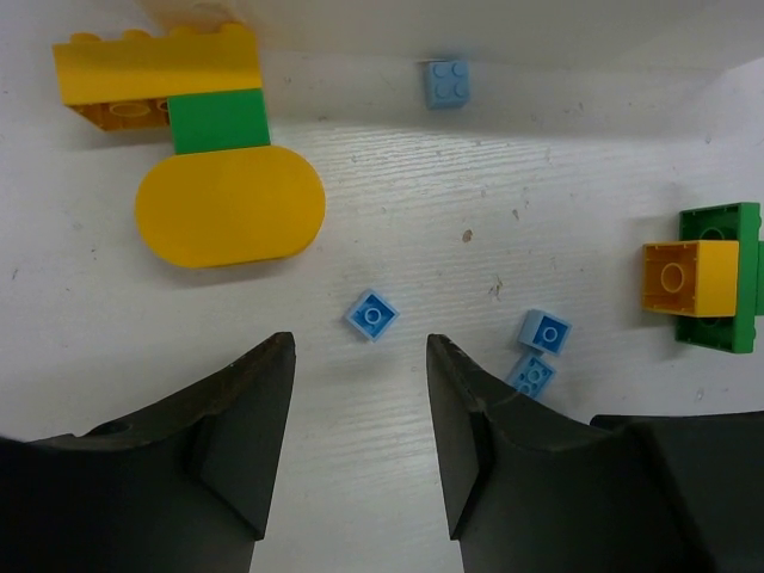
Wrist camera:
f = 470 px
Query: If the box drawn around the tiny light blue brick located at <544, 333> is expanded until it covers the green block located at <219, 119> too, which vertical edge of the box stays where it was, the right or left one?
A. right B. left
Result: A
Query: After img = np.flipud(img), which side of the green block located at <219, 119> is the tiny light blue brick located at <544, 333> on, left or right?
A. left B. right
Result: B
